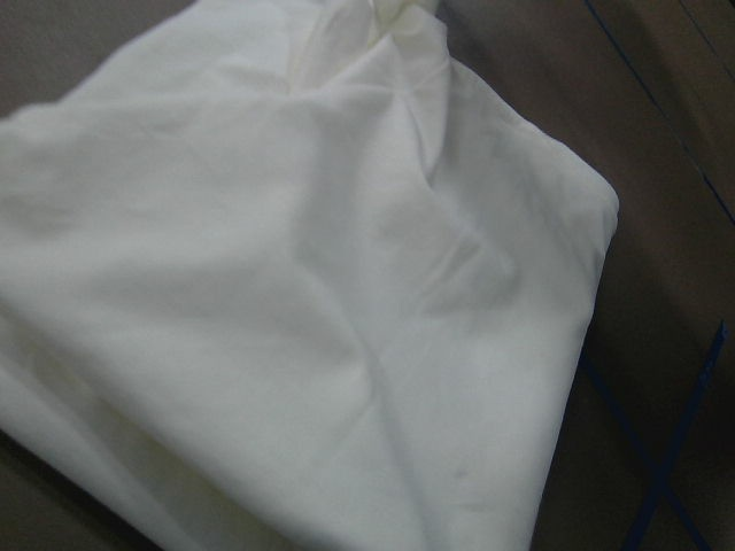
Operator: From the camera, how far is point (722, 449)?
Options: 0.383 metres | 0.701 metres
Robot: 0.383 metres
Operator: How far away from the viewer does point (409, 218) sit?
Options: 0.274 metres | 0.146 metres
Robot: 0.274 metres
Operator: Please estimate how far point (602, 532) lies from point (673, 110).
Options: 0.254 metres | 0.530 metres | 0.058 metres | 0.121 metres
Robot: 0.530 metres
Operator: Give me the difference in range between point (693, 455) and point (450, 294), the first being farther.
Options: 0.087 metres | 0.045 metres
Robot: 0.087 metres
